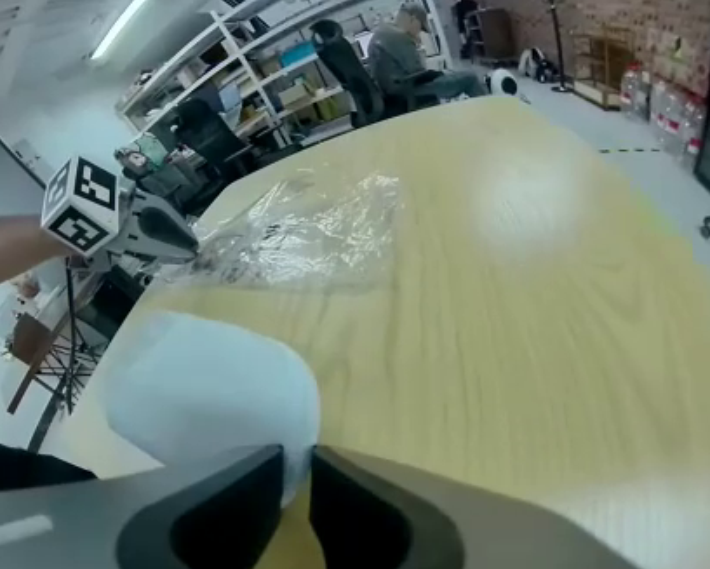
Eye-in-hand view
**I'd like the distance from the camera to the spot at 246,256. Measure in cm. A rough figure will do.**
Roughly 28 centimeters.

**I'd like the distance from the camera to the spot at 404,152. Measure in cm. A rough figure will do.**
Roughly 34 centimeters.

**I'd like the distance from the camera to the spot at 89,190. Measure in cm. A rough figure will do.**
Roughly 16 centimeters.

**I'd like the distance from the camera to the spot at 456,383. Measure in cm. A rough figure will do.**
Roughly 12 centimeters.

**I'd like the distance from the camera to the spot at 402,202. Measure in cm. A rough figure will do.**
Roughly 25 centimeters.

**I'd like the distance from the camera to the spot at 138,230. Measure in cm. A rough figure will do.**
Roughly 25 centimeters.

